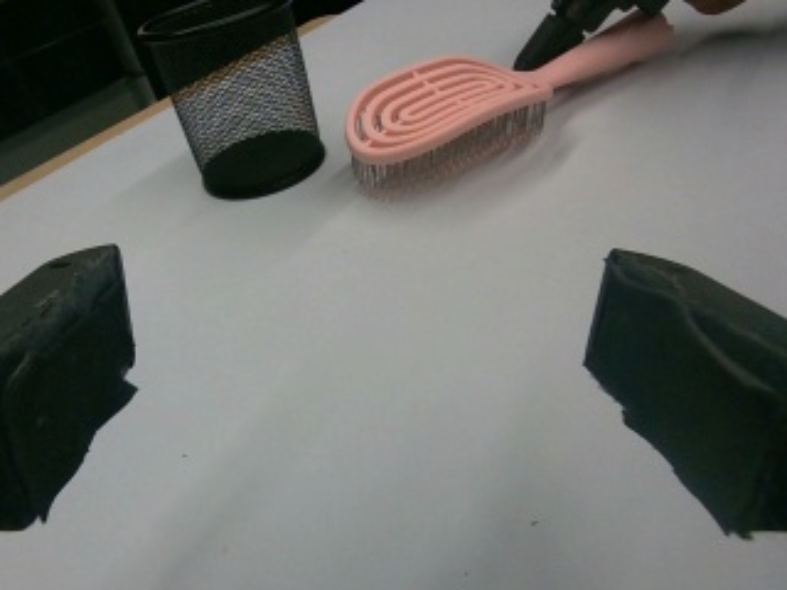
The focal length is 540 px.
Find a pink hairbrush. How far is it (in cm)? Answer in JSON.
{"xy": [448, 111], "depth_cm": 28.6}
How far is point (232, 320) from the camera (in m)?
0.242
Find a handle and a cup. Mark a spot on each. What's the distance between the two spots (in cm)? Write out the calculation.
Handle: pixel (638, 38), depth ~ 33.3 cm
Cup: pixel (222, 43), depth ~ 27.3 cm
Gap in the image plane ~ 25.1 cm
Depth gap = 33.3 - 27.3 = 6.0 cm
Distance = sqrt(gap in the image plane**2 + depth gap**2) = sqrt(25.1**2 + 6.0**2) = 25.8 cm
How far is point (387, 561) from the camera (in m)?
0.145
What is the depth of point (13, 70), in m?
1.557
